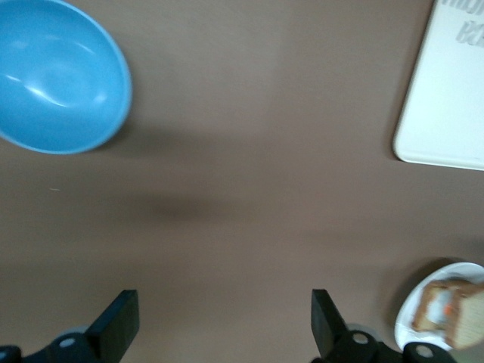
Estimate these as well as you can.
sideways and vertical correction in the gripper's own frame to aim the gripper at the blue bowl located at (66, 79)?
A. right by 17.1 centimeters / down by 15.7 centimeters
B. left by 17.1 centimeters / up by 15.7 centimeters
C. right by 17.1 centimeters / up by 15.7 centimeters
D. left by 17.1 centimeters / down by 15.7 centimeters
B. left by 17.1 centimeters / up by 15.7 centimeters
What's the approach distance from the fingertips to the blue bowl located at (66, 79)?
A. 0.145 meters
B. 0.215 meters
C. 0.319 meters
A. 0.145 meters
